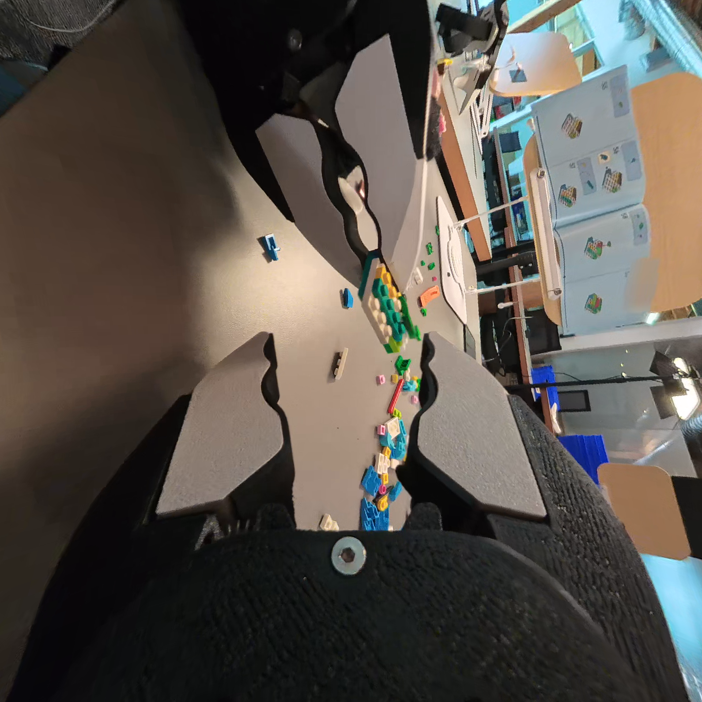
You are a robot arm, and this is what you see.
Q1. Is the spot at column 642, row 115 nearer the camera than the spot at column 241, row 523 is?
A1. nope

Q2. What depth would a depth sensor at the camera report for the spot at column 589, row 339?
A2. ~344.0 centimeters

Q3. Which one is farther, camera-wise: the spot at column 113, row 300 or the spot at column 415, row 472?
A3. the spot at column 113, row 300

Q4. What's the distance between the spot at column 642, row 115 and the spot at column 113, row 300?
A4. ~69.4 centimeters

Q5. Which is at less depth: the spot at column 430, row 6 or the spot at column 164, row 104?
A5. the spot at column 164, row 104

